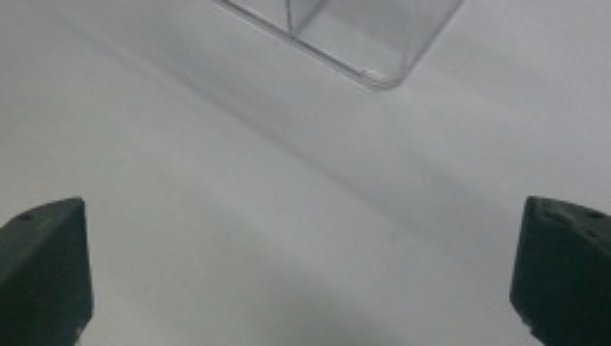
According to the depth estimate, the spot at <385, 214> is 17.5 centimeters from the camera.
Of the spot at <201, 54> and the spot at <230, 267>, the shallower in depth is the spot at <230, 267>.
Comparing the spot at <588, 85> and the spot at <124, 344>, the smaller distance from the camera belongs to the spot at <124, 344>.
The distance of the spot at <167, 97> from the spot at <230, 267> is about 7.1 centimeters.
